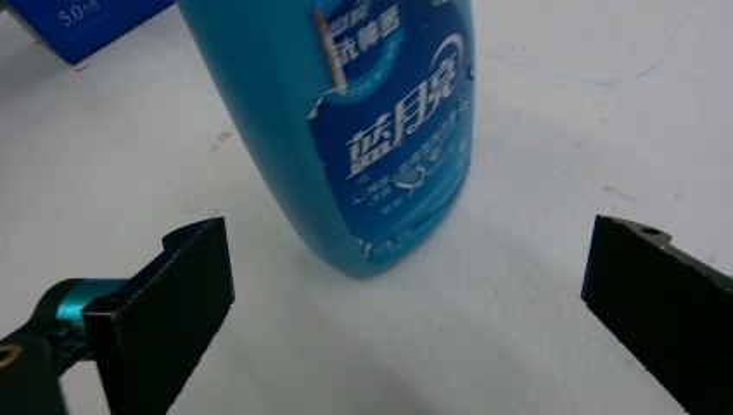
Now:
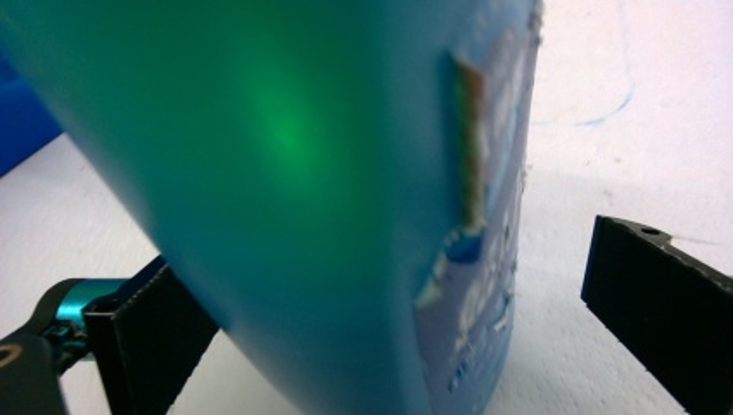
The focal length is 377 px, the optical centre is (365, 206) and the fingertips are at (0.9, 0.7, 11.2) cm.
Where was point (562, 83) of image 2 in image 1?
[600, 42]
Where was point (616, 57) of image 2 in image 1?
[666, 27]
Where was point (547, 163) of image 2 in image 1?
[544, 110]
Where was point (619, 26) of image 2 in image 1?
out of view
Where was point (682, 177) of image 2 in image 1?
[649, 146]
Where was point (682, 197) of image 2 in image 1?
[637, 162]
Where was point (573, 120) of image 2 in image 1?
[587, 77]
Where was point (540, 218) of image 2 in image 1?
[512, 151]
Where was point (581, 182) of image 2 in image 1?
[562, 131]
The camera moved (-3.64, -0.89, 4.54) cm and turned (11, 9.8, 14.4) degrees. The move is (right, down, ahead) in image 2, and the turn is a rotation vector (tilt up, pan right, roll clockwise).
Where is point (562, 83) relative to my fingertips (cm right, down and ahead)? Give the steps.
In image 1: (600, 42)
Lens distortion: small
With the camera's turn undone = (600, 42) rotated by (-11, -9.8, -14.4) degrees = (475, 93)
Disparity in x = 475 - 562 = -87 px
Pixels from centre = 475 - 365 = 110 px
Depth = (focal length * move right - pixels from centre * move ahead) / disparity = (377 * (-3.64) - 110 * 4.54) / (-87) = (-1372.28 - 499.4) / (-87) = -1871.68 / (-87) = 21.5 cm
Right of the camera = (x - centre x) * depth / focal length = (562 - 365) * 21.5 / 377 = 11.2 cm
Down from the camera = (y - centre y) * depth / focal length = (83 - 206) * 21.5 / 377 = -7.0 cm
From the fingertips = (right, down, depth) - fingertips = (11.2, -7.0, 21.5) - (0.9, 0.7, 11.2) = (10.3, -7.7, 10.3) cm
Is that point where the fingertips would close? no
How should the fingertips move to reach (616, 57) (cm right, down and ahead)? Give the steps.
In image 1: (666, 27)
Lens distortion: small
With the camera's turn undone = (666, 27) rotated by (-11, -9.8, -14.4) degrees = (520, 72)
Disparity in x = 520 - 616 = -96 px
Pixels from centre = 520 - 365 = 155 px
Depth = (focal length * move right - pixels from centre * move ahead) / disparity = (377 * (-3.64) - 155 * 4.54) / (-96) = (-1372.28 - 703.7) / (-96) = -2075.98 / (-96) = 21.6 cm
Right of the camera = (x - centre x) * depth / focal length = (616 - 365) * 21.6 / 377 = 14.4 cm
Down from the camera = (y - centre y) * depth / focal length = (57 - 206) * 21.6 / 377 = -8.5 cm
From the fingertips = (right, down, depth) - fingertips = (14.4, -8.5, 21.6) - (0.9, 0.7, 11.2) = (13.5, -9.2, 10.4) cm
Is that point where the fingertips would close? no
